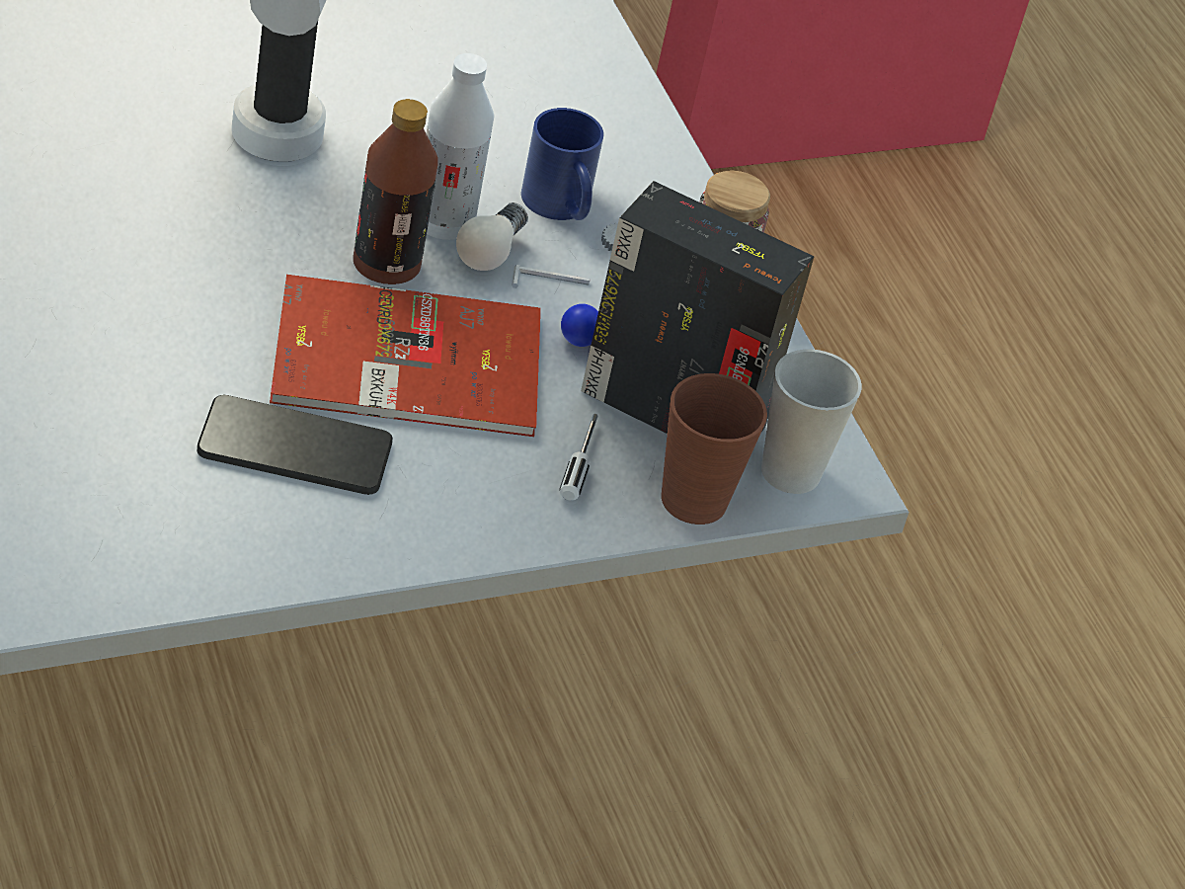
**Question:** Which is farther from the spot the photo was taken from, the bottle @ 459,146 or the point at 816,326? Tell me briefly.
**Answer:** The point at 816,326 is more distant.

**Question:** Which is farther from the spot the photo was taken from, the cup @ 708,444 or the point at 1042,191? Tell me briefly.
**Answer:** The point at 1042,191 is more distant.

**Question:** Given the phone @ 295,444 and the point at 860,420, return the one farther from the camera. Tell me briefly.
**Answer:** Farther: the point at 860,420

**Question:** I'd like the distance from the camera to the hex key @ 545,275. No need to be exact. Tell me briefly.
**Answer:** It's 272 centimeters away.

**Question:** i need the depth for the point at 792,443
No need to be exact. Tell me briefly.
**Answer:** It's roughly 252 centimeters from the lens.

